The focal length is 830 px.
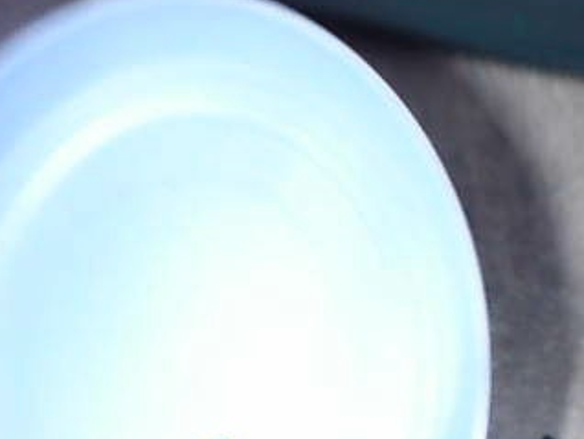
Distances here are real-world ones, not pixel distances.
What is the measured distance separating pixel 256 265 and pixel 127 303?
0.147 feet

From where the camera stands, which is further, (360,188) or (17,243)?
(17,243)

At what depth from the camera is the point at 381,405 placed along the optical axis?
202 millimetres

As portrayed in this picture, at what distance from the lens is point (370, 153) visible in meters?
0.21

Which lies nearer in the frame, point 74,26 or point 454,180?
point 454,180

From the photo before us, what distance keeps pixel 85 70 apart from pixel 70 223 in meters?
0.05

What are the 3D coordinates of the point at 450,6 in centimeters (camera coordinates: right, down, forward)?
(4.0, -5.4, 20.9)

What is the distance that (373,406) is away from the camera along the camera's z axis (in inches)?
8.00

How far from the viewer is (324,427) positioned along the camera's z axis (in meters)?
0.21

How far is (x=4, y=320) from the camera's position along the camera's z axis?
10.76 inches

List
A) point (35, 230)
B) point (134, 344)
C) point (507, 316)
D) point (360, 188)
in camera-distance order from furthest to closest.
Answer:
point (35, 230) > point (134, 344) > point (360, 188) > point (507, 316)

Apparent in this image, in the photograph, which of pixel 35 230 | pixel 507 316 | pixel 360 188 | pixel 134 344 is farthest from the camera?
pixel 35 230

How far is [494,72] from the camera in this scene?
0.675ft

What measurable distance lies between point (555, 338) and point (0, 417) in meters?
0.17

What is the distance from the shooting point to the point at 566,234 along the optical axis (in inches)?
7.45

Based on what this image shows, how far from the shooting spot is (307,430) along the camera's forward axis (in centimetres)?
21.1

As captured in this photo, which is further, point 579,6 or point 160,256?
point 160,256

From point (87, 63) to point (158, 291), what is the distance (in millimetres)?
68

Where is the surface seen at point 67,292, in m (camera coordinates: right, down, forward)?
(-0.068, 0.023, 0.262)

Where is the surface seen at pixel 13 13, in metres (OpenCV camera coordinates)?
(-0.092, -0.068, 0.294)

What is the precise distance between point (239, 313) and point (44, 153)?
86mm

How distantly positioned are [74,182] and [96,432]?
78mm

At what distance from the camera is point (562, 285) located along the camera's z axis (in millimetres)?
187
